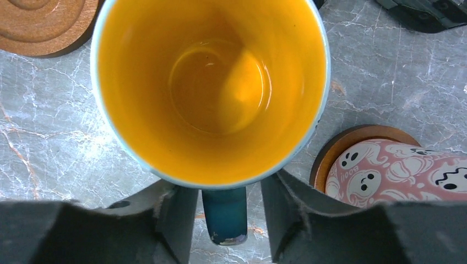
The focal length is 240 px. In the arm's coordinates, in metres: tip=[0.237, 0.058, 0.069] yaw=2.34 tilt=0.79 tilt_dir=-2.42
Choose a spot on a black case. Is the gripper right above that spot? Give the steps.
Black case: pixel (427, 16)
Where the gripper would land: (229, 159)
Gap right in the picture ~ 0.148 m
Gap up in the picture ~ 0.101 m
Picture right, in the arm's axes = (cos(yaw), sin(yaw)) = (cos(2.34), sin(2.34)) = (-0.696, 0.718)
Picture up, in the arm's axes = (-sin(yaw), cos(yaw)) = (-0.718, -0.696)
Move = gap right * picture right + gap up * picture up = 0.148 * (-0.696, 0.718) + 0.101 * (-0.718, -0.696) = (-0.176, 0.036) m
Target = tip + move = (0.237, 0.058) + (-0.176, 0.036) = (0.061, 0.094) m
Distance to move = sqrt((-0.176)**2 + 0.036**2) = 0.180 m
Lined up (within 0.02 m)? 0.180 >= 0.02, so no
